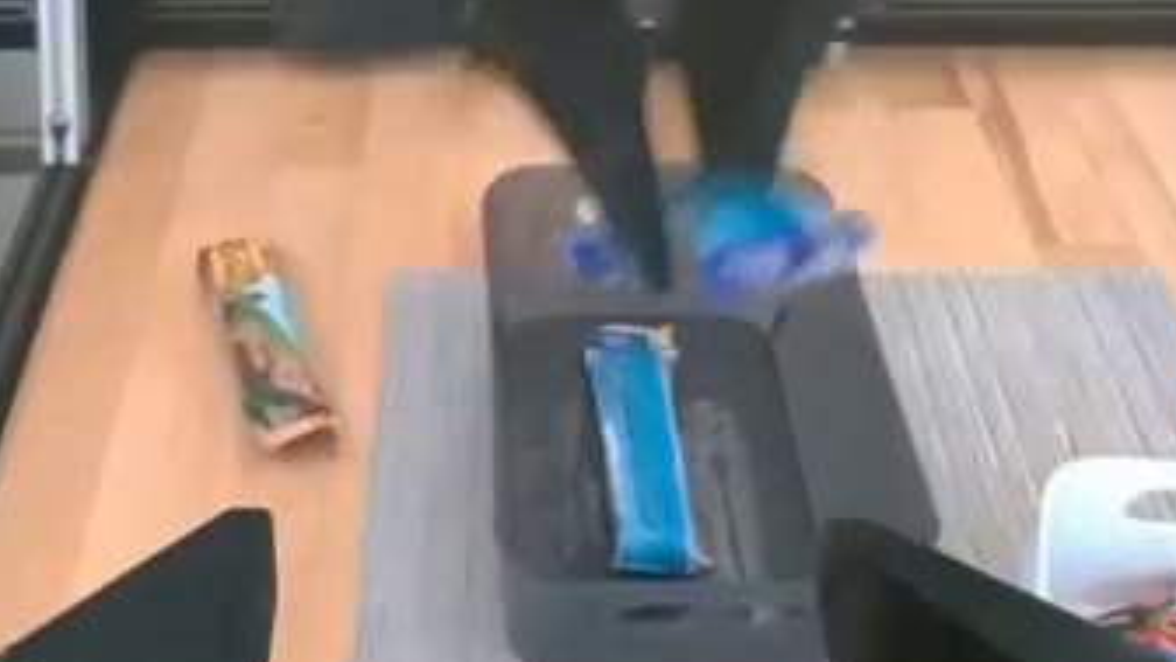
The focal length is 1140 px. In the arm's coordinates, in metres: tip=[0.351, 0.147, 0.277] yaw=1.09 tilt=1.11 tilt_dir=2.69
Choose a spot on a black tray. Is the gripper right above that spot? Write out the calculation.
Black tray: pixel (747, 506)
Going straight down, the gripper lands: below the picture
Gap right in the picture ≈ 0.097 m
Gap up in the picture ≈ 0.213 m
Picture right, in the arm's axes = (cos(yaw), sin(yaw)) = (cos(1.09), sin(1.09)) = (0.462, 0.887)
Picture up, in the arm's axes = (-sin(yaw), cos(yaw)) = (-0.887, 0.462)
Move = gap right × picture right + gap up × picture up = 0.097 × (0.462, 0.887) + 0.213 × (-0.887, 0.462) = (-0.144, 0.184) m
New position = tip + move = (0.351, 0.147) + (-0.144, 0.184) = (0.207, 0.331) m
Distance to move = √((-0.144)² + 0.184²) = 0.234 m
Lined up (within 0.02 m)? 0.234 ≥ 0.02, so no
